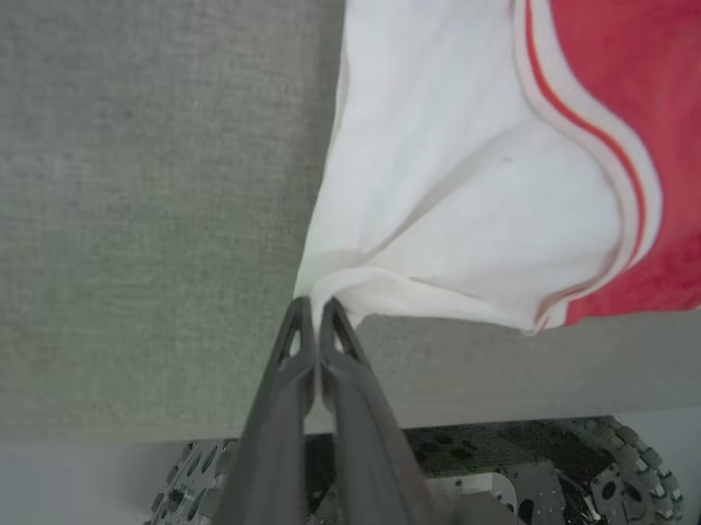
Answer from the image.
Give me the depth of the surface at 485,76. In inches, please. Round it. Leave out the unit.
5
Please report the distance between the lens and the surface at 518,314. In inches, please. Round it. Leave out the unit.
6
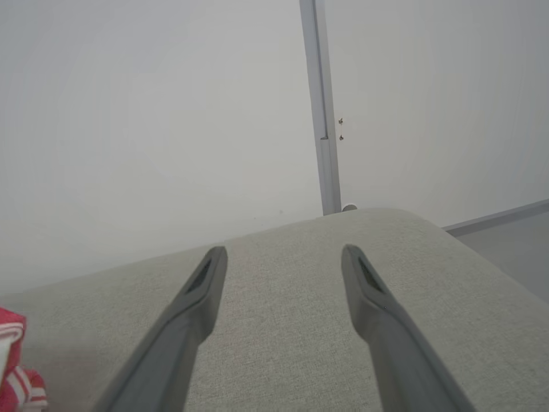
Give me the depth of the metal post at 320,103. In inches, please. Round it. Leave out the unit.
26
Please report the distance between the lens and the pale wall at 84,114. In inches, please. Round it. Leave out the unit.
20
